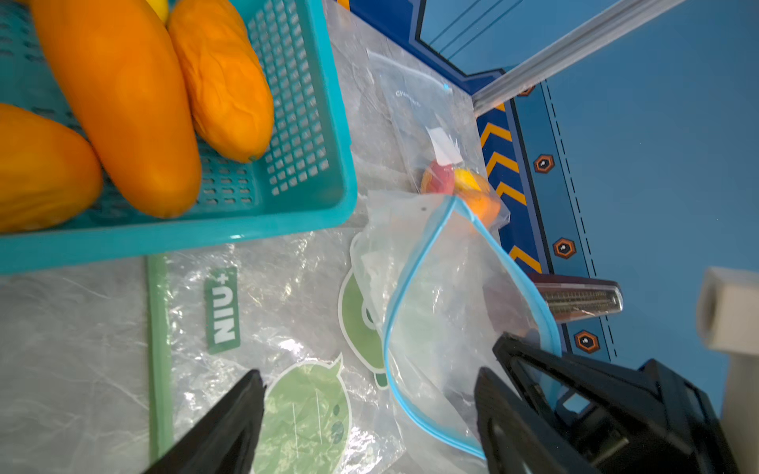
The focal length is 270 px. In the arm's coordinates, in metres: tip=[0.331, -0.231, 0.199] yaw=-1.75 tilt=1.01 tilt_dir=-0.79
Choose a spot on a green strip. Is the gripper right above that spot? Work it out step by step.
Green strip: pixel (162, 409)
Going straight down, the gripper lands at: (225, 347)
Gap right in the image ~ -0.036 m
Gap up in the image ~ -0.037 m
Image right, in the arm's axes = (cos(yaw), sin(yaw)) = (cos(-1.75), sin(-1.75)) = (-0.178, -0.984)
Image up, in the arm's axes = (-sin(yaw), cos(yaw)) = (0.984, -0.178)
Move = gap right * image right + gap up * image up = -0.036 * (-0.178, -0.984) + (-0.037) * (0.984, -0.178) = (-0.030, 0.042) m
Goal = tip + move = (0.331, -0.231) + (-0.030, 0.042) = (0.301, -0.189) m
Length of the move = sqrt((-0.030)**2 + 0.042**2) = 0.052 m
Lined up (within 0.02 m)? 0.052 >= 0.02, so no
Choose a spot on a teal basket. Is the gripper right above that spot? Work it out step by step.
Teal basket: pixel (291, 193)
Going straight down, the gripper lands at: (225, 347)
Gap right in the image ~ 0.027 m
Gap up in the image ~ 0.128 m
Image right, in the arm's axes = (cos(yaw), sin(yaw)) = (cos(-1.75), sin(-1.75)) = (-0.178, -0.984)
Image up, in the arm's axes = (-sin(yaw), cos(yaw)) = (0.984, -0.178)
Move = gap right * image right + gap up * image up = 0.027 * (-0.178, -0.984) + 0.128 * (0.984, -0.178) = (0.121, -0.049) m
Goal = tip + move = (0.331, -0.231) + (0.121, -0.049) = (0.452, -0.280) m
Length of the move = sqrt(0.121**2 + (-0.049)**2) = 0.131 m
Lined up (within 0.02 m)? 0.131 >= 0.02, so no
